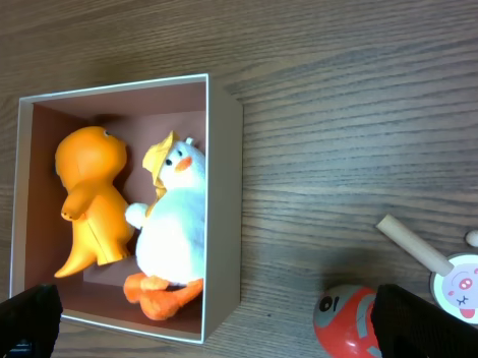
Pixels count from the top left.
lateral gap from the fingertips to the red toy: 0.095 meters right
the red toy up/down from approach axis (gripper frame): 0.108 meters down
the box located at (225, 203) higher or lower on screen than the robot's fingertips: higher
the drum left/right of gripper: right
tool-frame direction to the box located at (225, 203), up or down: down
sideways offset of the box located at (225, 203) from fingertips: 0.010 meters right
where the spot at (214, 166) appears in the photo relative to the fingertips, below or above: above
